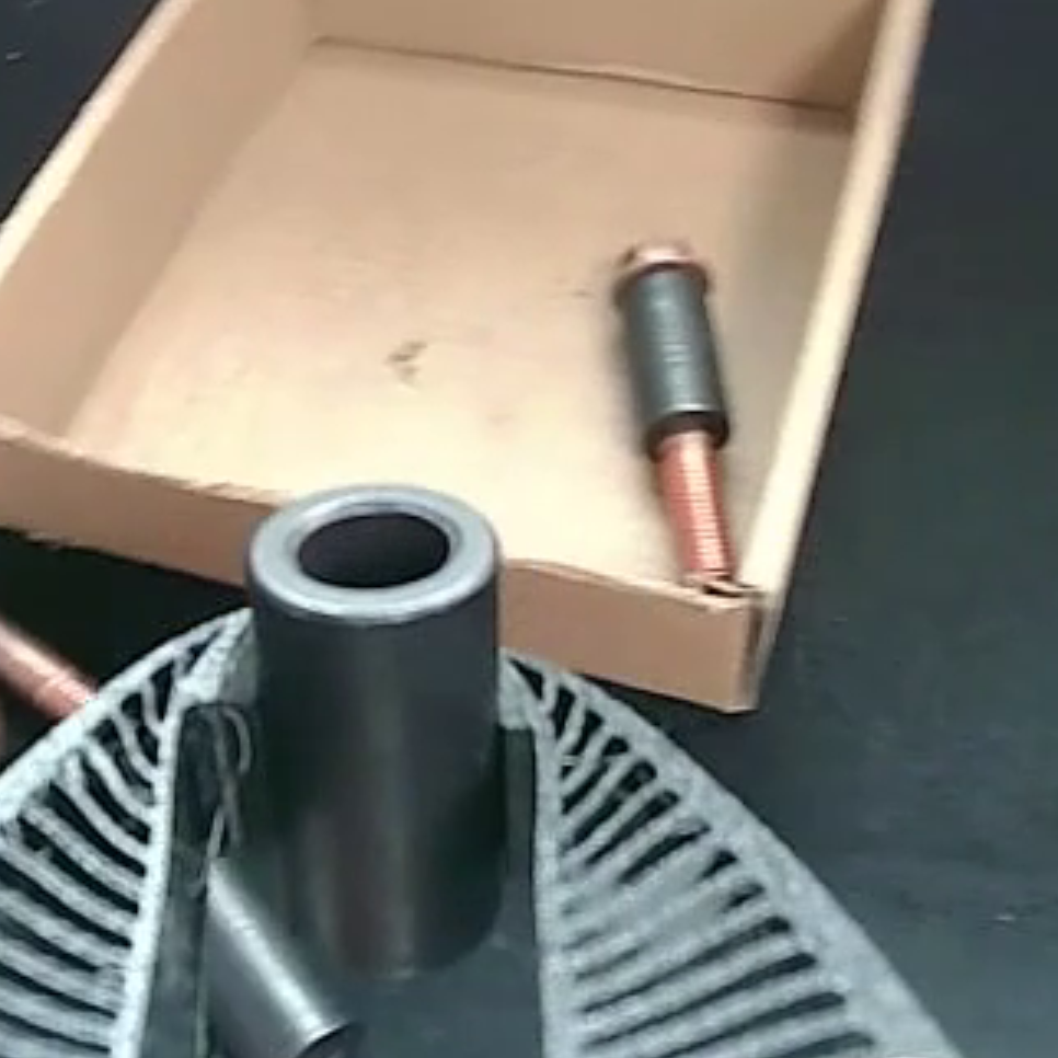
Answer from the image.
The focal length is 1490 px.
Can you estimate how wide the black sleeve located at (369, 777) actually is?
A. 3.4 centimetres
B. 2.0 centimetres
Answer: B
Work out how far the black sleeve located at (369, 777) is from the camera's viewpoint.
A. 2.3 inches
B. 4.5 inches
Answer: B
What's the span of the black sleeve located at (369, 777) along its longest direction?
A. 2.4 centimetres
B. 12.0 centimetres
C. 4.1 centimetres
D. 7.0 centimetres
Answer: C
